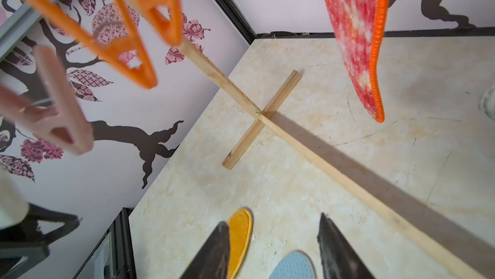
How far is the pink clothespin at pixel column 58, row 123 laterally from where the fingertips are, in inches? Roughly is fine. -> Close to 4 inches left.
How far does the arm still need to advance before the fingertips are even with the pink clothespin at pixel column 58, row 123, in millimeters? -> Roughly 23 millimeters ahead of the tips.
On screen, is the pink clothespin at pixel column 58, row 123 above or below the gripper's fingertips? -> In the photo, the pink clothespin at pixel column 58, row 123 is above the gripper's fingertips.
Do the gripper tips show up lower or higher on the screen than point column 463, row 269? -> In the image, the gripper tips appear higher than point column 463, row 269.
